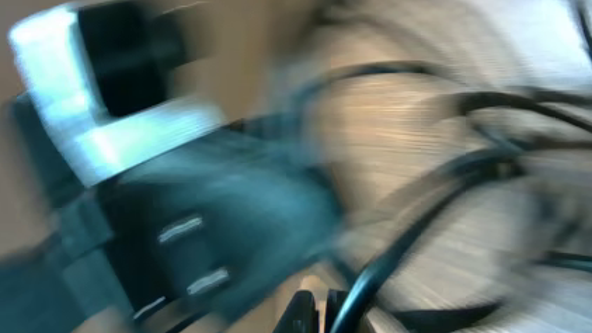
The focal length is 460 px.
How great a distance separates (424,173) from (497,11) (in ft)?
0.479

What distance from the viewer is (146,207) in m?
0.160

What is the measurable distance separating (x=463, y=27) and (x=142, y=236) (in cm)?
27.5

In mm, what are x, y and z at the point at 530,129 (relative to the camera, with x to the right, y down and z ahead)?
(149, -23, 277)

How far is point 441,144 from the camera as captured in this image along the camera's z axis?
362mm

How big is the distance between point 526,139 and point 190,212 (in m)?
0.223

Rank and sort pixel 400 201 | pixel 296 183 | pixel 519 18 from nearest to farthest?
pixel 296 183
pixel 519 18
pixel 400 201

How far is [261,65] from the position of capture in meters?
0.771

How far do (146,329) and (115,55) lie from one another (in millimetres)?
100

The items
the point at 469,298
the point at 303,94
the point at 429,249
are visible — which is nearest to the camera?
the point at 469,298

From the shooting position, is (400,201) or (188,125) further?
(400,201)

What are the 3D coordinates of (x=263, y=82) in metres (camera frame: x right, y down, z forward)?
(-0.054, -0.144, 0.774)

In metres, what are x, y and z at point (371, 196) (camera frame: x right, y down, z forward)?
(0.080, 0.031, 0.476)

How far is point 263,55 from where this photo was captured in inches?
30.27

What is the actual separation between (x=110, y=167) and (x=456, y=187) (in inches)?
10.37

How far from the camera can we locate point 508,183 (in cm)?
29.8

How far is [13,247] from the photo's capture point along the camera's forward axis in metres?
0.702

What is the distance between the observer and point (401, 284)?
1.411 feet

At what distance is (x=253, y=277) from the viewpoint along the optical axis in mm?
155

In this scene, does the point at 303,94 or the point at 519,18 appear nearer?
the point at 519,18

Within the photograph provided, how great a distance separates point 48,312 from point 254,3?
24.98 inches

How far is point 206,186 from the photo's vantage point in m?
0.152
